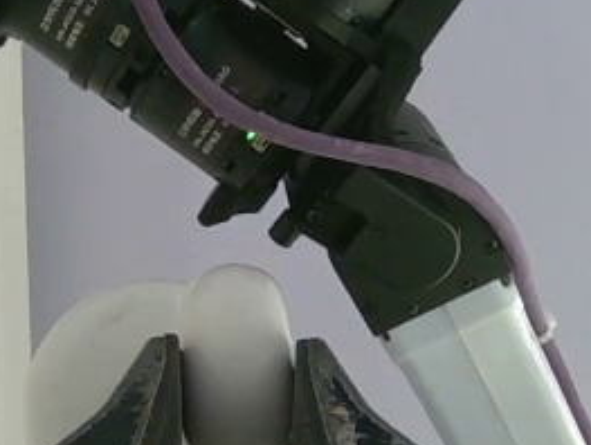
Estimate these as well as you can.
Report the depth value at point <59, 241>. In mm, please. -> It's about 847 mm away.
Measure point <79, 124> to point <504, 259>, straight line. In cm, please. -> I get 61.2 cm.
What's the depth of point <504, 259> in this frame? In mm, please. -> It's roughly 322 mm from the lens.
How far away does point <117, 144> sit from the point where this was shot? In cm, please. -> Its depth is about 85.4 cm.
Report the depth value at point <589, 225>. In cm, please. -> 89.3 cm.
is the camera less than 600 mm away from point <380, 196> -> yes
